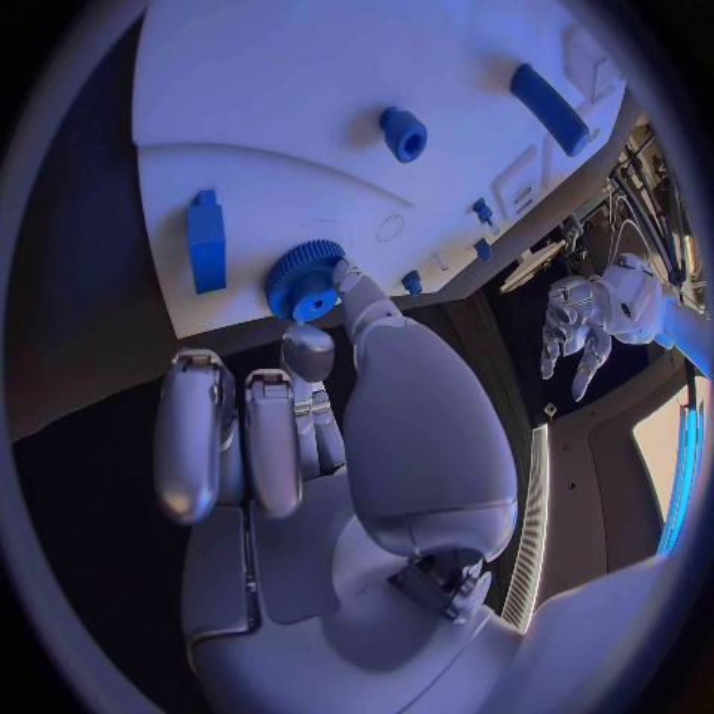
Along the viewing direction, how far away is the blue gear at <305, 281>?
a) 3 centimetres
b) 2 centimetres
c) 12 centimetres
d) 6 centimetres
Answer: c
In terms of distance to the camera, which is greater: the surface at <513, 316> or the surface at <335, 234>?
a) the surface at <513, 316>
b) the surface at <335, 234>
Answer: a
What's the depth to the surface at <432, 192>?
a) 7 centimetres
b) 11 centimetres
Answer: b
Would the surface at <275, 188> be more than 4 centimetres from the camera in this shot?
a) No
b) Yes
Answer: b
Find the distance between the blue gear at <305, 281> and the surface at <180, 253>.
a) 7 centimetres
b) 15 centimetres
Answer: a
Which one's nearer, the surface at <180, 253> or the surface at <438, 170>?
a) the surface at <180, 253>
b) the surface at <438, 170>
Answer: a
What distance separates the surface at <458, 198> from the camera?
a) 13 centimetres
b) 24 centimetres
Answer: a
